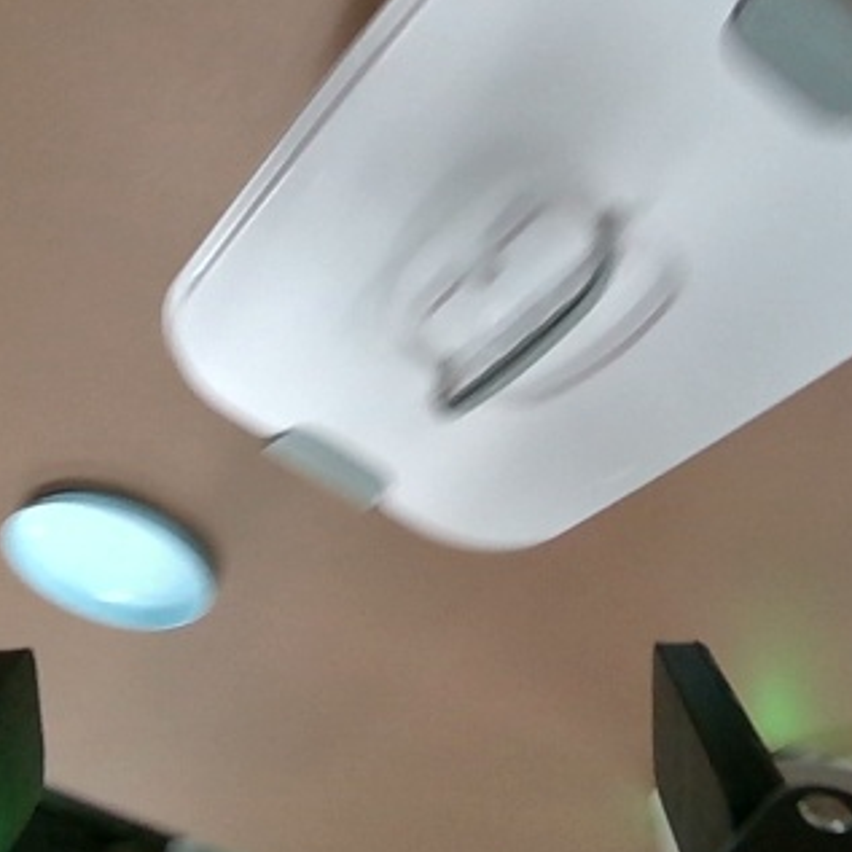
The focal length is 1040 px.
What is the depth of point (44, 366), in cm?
74.9
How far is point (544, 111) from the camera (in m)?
0.38
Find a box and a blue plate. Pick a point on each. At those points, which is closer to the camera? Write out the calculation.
Box: at (584, 186), depth ≈ 39.2 cm
Blue plate: at (108, 560), depth ≈ 89.1 cm
Compare the depths: 39.2 < 89.1
Closer to the camera: box
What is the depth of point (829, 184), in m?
0.37
